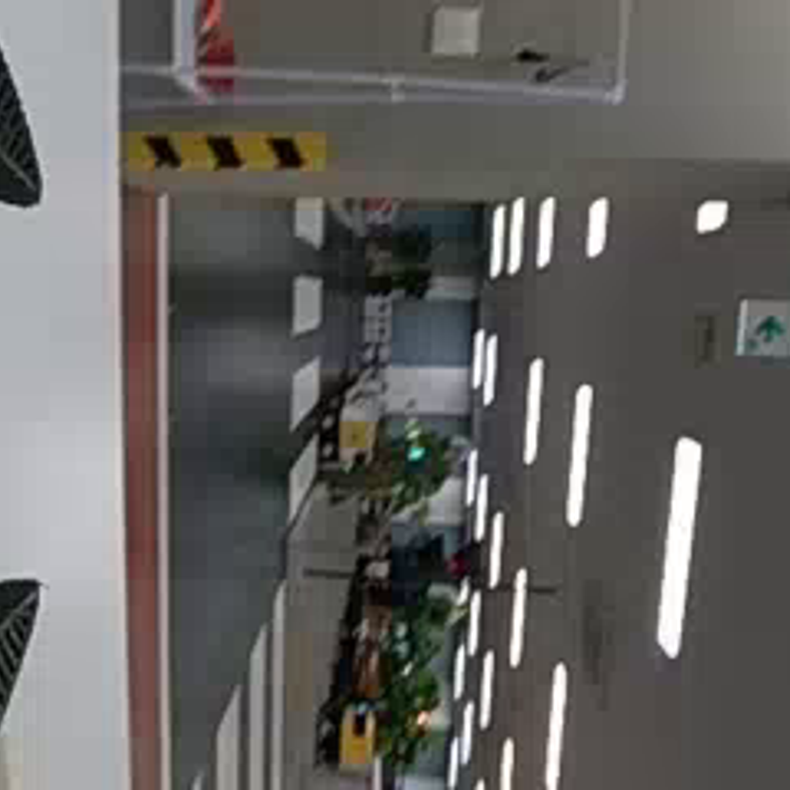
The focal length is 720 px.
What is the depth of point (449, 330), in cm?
1171.8
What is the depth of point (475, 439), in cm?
1170.4
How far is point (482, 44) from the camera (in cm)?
202.2
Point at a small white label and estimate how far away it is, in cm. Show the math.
Position in the image: (768, 317)
Edges: (770, 301), (770, 357)
Size in the image = 357 - 301 = 56 px
Real size ≈ 23.0 cm
Distance from the camera = focal length · real size / size in the image = 720 · 23.0 / 56 = 295.7 cm
